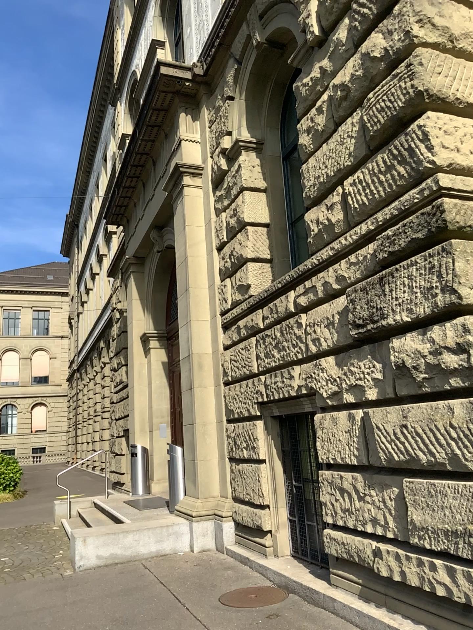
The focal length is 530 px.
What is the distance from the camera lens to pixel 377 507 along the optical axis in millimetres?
4008

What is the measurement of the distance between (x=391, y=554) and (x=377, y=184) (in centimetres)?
283

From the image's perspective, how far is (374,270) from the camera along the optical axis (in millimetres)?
4188

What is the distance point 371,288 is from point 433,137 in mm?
1181

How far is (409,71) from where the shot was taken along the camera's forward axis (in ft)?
13.0

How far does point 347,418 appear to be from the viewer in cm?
447

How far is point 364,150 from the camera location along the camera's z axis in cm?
447

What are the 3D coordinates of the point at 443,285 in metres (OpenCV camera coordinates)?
(1.38, -0.15, 3.48)

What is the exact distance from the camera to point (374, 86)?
4.28 m

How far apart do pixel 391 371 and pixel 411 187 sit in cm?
139

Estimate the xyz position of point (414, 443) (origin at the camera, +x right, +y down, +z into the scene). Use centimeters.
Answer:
(123, 93, 363)

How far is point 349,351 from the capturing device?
451 cm

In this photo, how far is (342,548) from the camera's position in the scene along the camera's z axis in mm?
4438

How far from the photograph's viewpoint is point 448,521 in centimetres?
329

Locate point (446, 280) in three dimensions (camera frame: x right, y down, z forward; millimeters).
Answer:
(1385, -182, 3465)
